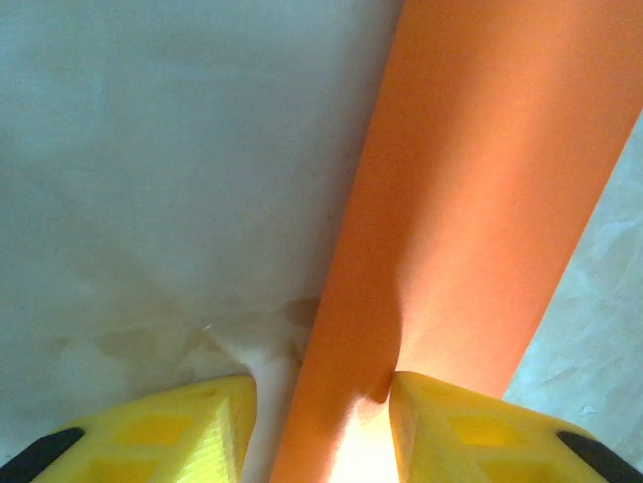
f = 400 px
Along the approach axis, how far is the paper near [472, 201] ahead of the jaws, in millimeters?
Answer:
17 millimeters.
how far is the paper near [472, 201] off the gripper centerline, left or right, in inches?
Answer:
1.4 inches to the right.
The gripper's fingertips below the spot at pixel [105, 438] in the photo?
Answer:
No.
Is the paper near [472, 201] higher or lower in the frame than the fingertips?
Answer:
Higher.
